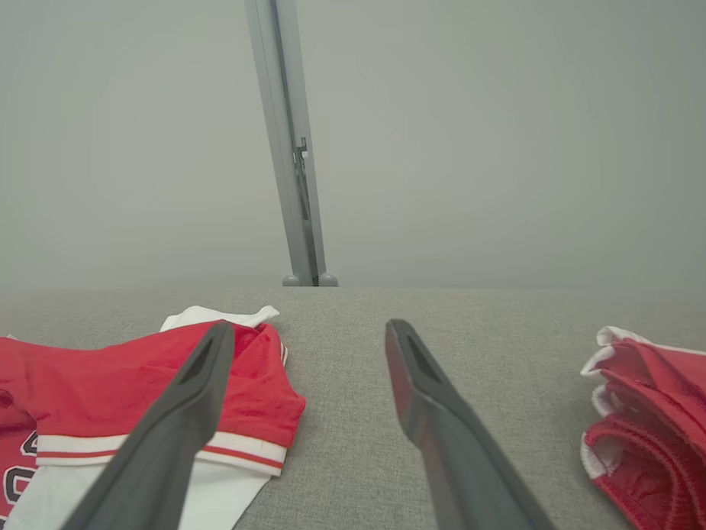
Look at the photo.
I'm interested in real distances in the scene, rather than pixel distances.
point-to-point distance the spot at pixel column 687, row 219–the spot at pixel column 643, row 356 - 0.532 m.
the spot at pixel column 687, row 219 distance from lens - 0.615 m.
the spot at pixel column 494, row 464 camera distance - 0.065 m.
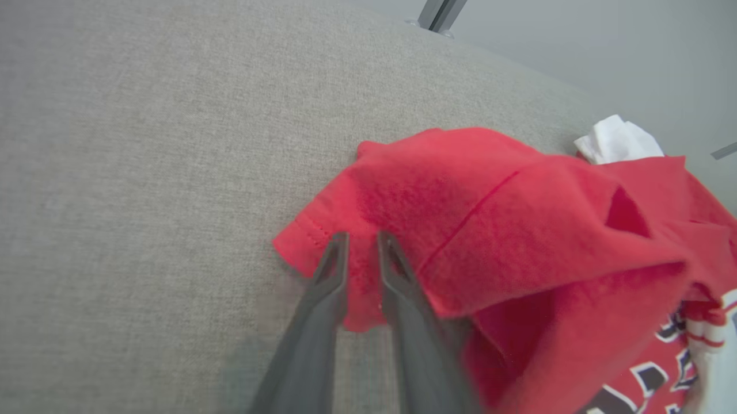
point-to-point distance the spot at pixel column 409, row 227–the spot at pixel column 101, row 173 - 0.127 m.
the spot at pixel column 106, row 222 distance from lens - 0.105 m.
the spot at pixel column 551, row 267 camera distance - 0.066 m.
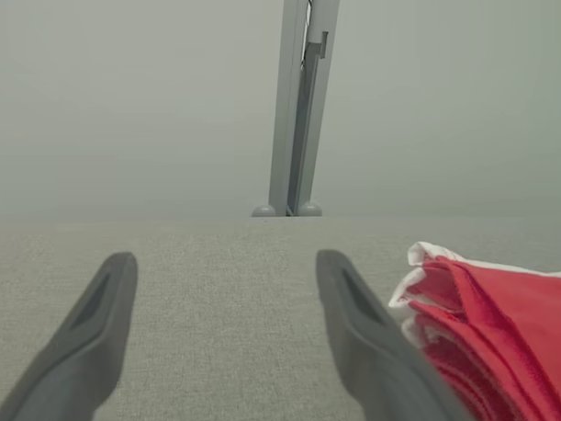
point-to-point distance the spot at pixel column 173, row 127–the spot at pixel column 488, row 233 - 0.433 m.
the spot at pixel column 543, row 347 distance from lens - 0.197 m.
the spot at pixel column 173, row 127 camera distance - 0.650 m.
